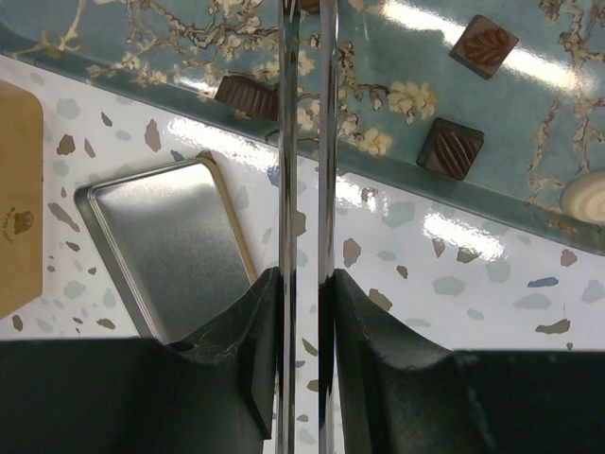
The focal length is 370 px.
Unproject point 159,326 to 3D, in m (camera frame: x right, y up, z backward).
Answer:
(-0.128, -0.080, -0.315)

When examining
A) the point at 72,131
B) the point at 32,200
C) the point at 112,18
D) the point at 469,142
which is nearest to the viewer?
the point at 469,142

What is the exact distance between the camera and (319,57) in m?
0.195

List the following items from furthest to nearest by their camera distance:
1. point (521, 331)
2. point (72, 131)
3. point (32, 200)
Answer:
point (32, 200) > point (72, 131) > point (521, 331)

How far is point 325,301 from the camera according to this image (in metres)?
0.129

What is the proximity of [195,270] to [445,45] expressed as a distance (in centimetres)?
22.0

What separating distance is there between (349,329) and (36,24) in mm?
275

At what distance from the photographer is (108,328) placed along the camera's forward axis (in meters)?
0.332

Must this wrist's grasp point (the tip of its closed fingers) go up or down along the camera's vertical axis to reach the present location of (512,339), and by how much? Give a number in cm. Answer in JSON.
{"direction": "down", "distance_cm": 5.2}

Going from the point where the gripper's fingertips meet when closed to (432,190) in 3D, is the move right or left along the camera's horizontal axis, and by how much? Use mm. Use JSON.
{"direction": "right", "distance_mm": 67}

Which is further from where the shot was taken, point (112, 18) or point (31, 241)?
point (31, 241)

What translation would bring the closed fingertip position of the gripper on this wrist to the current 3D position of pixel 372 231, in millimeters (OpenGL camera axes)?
(41, 19, -86)

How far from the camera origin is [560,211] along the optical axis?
19.9 centimetres

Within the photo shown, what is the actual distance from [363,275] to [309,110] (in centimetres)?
11.1

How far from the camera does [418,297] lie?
0.246 meters

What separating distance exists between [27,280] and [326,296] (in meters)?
0.305

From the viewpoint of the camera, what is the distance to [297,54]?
0.197m

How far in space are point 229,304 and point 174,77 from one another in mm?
163

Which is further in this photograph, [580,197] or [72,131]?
[72,131]

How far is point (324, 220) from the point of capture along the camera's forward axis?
0.231 meters

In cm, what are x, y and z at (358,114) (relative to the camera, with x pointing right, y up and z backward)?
(2.7, 6.5, -20.4)

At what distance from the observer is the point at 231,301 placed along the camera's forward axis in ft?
0.935

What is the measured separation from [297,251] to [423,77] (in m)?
0.130

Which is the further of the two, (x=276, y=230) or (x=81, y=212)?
(x=81, y=212)

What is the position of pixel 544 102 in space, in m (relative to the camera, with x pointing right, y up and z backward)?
(0.115, 0.064, -0.180)

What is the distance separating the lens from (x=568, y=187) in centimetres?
19.3

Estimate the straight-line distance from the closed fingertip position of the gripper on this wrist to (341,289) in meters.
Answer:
0.034
